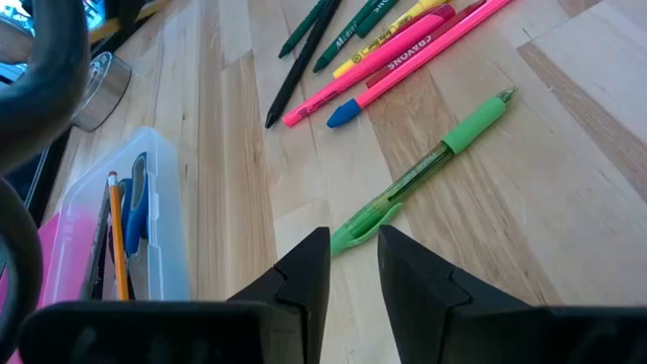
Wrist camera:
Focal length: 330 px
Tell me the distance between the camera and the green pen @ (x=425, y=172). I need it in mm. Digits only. 175
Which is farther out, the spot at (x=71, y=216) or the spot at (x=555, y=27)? spot at (x=71, y=216)
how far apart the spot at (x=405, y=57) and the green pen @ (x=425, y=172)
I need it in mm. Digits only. 84
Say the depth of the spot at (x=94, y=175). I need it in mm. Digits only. 328
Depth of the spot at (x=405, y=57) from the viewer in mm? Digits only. 210
